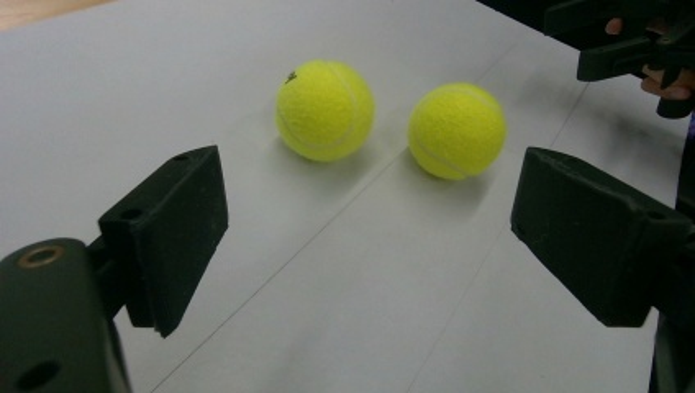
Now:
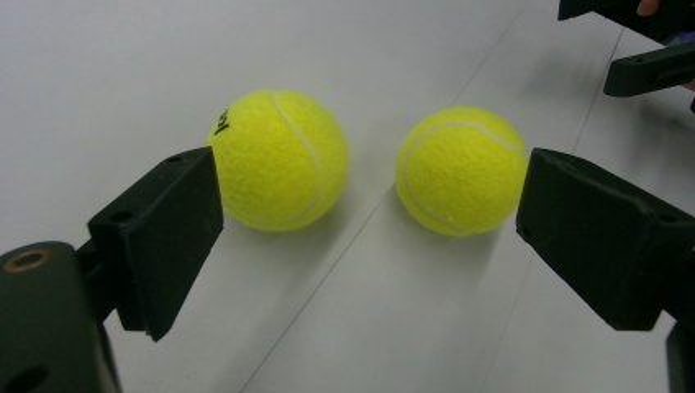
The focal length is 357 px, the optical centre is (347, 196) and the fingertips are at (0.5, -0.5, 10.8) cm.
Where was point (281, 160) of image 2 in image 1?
[331, 96]
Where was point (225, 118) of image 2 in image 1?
[293, 73]
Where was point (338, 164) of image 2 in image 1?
[367, 109]
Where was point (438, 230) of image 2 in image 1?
[438, 173]
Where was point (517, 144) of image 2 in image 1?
[494, 103]
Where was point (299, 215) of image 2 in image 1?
[338, 140]
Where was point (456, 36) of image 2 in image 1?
[461, 57]
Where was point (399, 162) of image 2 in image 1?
[410, 121]
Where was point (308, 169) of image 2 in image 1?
[348, 106]
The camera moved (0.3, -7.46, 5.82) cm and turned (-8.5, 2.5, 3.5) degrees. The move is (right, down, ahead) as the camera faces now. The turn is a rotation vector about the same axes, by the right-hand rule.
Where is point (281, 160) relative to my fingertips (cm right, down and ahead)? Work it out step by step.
Match in image 1: (331, 96)
Lens distortion: small
With the camera's turn undone = (331, 96) rotated by (8.5, -2.5, -3.5) degrees = (306, 37)
Disparity in y = 37 - 160 = -123 px
Pixels from centre = 37 - 196 = -159 px
Depth = (focal length * move down - pixels from centre * move ahead) / disparity = (357 * (-7.46) - (-159) * 5.82) / (-123) = (-2663.22 - (-925.38)) / (-123) = -1737.84 / (-123) = 14.1 cm
Right of the camera = (x - centre x) * depth / focal length = (281 - 347) * 14.1 / 357 = -2.6 cm
Down from the camera = (y - centre y) * depth / focal length = (160 - 196) * 14.1 / 357 = -1.4 cm
Offset = (right, down, depth) - fingertips = (-2.6, -1.4, 14.1) - (0.5, -0.5, 10.8) = (-3.1, -0.9, 3.3) cm
Between the fingers? no
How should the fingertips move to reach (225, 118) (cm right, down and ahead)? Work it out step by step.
Match in image 1: (293, 73)
Lens distortion: small
With the camera's turn undone = (293, 73) rotated by (8.5, -2.5, -3.5) degrees = (263, 13)
Disparity in y = 13 - 118 = -105 px
Pixels from centre = 13 - 196 = -183 px
Depth = (focal length * move down - pixels from centre * move ahead) / disparity = (357 * (-7.46) - (-183) * 5.82) / (-105) = (-2663.22 - (-1065.06)) / (-105) = -1598.16 / (-105) = 15.2 cm
Right of the camera = (x - centre x) * depth / focal length = (225 - 347) * 15.2 / 357 = -5.2 cm
Down from the camera = (y - centre y) * depth / focal length = (118 - 196) * 15.2 / 357 = -3.3 cm
Offset = (right, down, depth) - fingertips = (-5.2, -3.3, 15.2) - (0.5, -0.5, 10.8) = (-5.7, -2.8, 4.4) cm
Between the fingers? no
